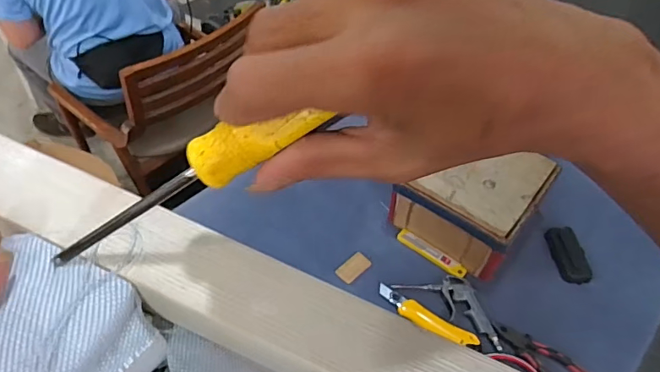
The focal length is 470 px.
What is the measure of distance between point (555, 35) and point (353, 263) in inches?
28.26

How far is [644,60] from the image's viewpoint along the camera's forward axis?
172 mm

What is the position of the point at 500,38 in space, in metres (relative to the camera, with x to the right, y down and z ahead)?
(0.053, -0.046, 0.148)

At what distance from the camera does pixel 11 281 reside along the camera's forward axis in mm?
214

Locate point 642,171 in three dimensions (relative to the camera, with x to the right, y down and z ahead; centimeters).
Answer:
(11.4, -0.5, 17.5)

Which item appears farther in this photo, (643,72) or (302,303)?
(302,303)

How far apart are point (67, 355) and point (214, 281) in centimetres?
6.8

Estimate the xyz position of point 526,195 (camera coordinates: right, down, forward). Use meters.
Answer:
(0.330, 0.016, 0.801)

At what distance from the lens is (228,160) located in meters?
0.195

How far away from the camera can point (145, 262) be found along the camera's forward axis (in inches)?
8.96

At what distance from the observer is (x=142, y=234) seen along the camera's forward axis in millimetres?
235

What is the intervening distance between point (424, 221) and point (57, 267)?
2.242 ft

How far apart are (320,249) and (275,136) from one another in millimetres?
707

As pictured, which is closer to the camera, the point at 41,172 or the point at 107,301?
the point at 107,301

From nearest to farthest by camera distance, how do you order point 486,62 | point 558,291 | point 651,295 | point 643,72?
point 486,62 < point 643,72 < point 651,295 < point 558,291

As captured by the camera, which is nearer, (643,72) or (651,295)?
(643,72)

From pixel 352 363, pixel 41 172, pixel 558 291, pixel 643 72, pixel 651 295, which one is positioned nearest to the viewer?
pixel 643 72

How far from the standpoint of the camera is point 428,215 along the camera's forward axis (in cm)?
82.3

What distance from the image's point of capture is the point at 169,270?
0.226 m

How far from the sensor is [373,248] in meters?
0.866

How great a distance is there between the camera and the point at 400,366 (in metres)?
0.212

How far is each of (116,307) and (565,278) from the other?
81.6 cm

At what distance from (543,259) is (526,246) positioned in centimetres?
4.3
